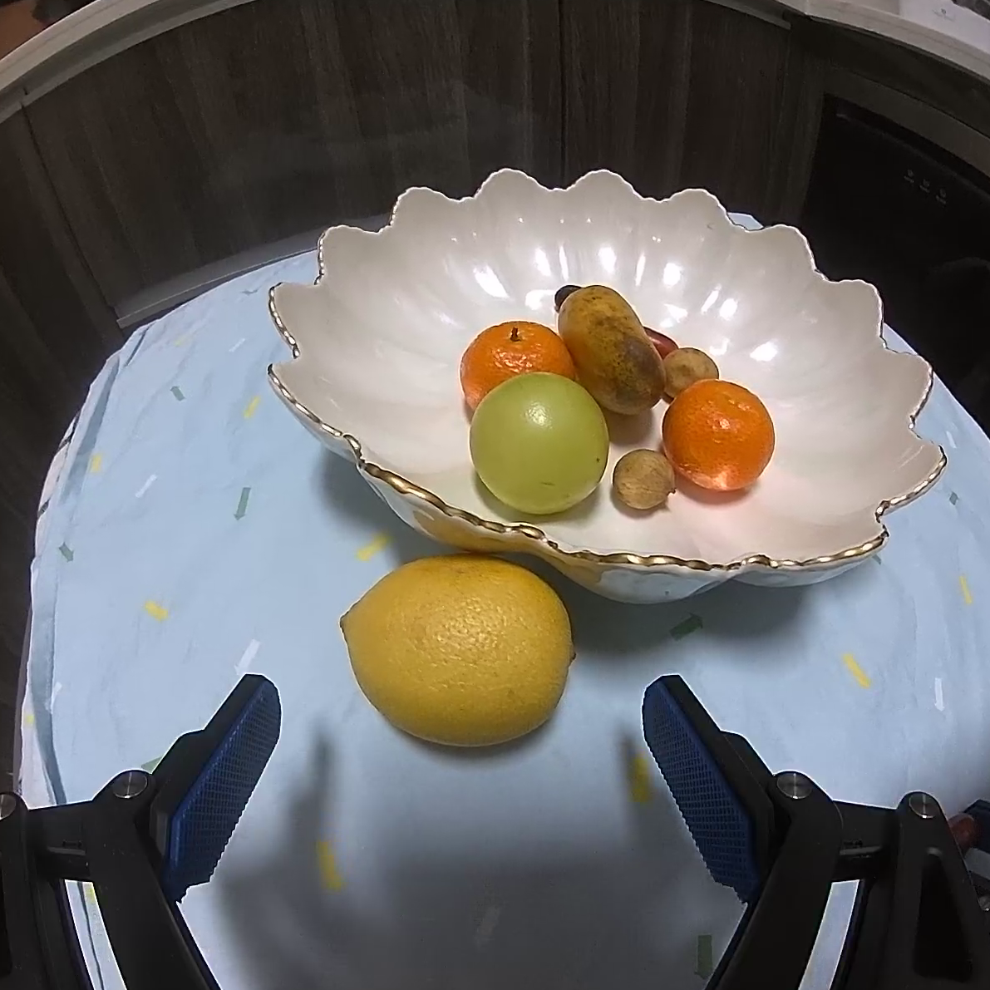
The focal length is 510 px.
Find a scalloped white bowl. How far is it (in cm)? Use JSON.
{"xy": [400, 297], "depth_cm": 23.7}
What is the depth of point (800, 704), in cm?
14.2
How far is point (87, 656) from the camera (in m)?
0.164
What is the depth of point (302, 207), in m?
0.466
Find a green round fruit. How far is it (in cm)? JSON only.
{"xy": [539, 429], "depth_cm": 15.4}
